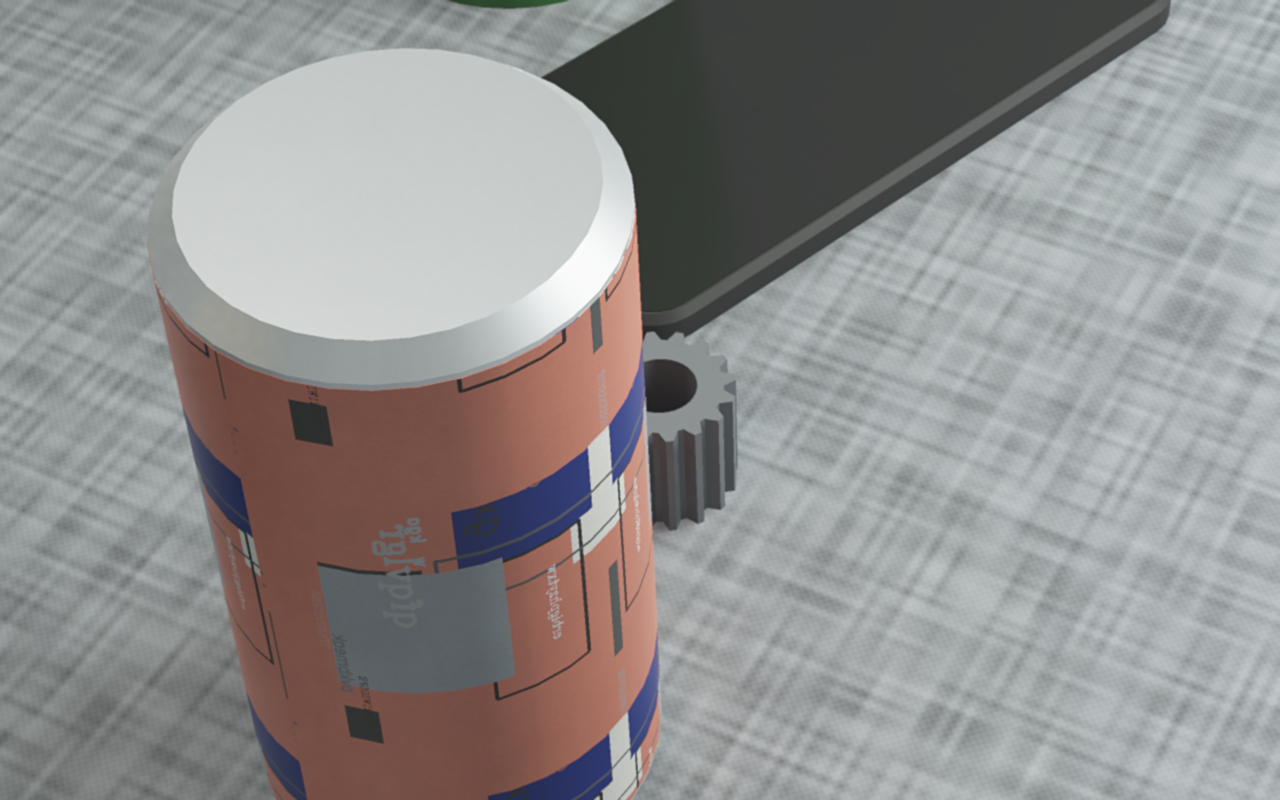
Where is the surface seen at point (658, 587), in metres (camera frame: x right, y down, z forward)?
(0.003, 0.032, 0.492)

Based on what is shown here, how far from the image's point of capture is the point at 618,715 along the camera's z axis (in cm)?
43.8

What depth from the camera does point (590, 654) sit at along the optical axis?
1.380ft

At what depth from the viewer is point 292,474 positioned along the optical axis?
14.98 inches

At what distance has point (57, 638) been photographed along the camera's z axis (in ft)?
1.606

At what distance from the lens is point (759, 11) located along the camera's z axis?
23.07 inches

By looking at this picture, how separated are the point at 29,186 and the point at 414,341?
228 millimetres

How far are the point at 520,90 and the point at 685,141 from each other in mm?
165

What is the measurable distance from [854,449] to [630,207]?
13.9 cm

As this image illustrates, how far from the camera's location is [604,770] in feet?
1.452

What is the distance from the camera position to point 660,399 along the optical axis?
0.505 metres

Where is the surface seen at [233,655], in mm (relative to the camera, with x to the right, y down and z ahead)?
(-69, 43, 486)

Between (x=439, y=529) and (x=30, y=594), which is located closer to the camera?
(x=439, y=529)

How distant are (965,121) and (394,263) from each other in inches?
8.39

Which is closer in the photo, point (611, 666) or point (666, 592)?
point (611, 666)

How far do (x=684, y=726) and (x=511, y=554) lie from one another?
88 mm

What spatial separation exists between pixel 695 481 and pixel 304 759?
0.094m

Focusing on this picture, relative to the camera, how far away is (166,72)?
59.2cm

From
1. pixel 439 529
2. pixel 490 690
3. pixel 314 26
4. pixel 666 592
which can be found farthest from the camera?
pixel 314 26

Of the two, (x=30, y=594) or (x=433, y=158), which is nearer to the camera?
(x=433, y=158)

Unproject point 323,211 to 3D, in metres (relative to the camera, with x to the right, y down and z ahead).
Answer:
(-0.042, -0.025, 0.381)

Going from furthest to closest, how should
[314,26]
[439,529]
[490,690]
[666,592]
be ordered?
[314,26] > [666,592] > [490,690] > [439,529]

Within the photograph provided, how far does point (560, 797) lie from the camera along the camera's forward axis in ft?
1.437
